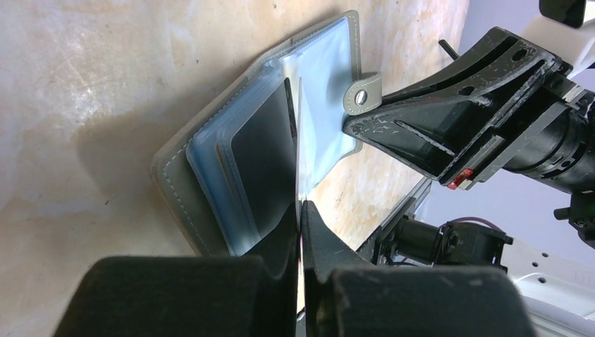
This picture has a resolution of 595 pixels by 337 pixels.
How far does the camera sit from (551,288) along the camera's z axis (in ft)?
1.22

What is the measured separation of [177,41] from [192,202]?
0.06m

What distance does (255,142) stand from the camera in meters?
0.13

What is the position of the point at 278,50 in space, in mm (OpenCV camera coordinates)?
(-12, -57, 146)

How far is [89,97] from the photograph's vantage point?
0.09 m

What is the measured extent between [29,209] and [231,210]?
0.204 ft

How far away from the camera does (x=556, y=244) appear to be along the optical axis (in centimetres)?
63.8

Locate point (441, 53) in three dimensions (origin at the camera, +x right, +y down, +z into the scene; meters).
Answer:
(0.223, -0.184, 0.483)

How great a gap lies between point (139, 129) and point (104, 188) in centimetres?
2.2

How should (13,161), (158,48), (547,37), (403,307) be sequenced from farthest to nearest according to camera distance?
1. (547,37)
2. (158,48)
3. (13,161)
4. (403,307)

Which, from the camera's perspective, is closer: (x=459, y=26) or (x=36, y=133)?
(x=36, y=133)

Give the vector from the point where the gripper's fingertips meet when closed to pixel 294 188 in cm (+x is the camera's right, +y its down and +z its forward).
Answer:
(-0.4, -0.9, 1.3)

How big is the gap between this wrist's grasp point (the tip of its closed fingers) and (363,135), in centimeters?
8.9

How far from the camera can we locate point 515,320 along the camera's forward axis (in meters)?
0.03

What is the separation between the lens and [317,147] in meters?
0.20

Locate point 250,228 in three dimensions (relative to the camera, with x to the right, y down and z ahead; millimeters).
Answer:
(-23, 27, 137)

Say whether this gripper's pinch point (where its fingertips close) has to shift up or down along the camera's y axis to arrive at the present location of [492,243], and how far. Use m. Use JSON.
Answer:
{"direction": "down", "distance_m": 0.084}

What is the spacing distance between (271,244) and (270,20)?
104 millimetres

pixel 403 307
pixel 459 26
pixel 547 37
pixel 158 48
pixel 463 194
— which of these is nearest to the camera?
pixel 403 307

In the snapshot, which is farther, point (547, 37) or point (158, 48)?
point (547, 37)

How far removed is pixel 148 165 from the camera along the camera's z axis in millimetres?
107

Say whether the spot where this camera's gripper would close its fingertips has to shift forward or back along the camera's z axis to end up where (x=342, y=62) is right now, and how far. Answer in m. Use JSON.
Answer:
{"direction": "forward", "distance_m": 0.036}

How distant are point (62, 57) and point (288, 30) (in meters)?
0.10

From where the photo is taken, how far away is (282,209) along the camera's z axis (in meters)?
0.15

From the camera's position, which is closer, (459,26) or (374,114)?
(374,114)

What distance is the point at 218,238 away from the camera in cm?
12.7

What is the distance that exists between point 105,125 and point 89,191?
21 millimetres
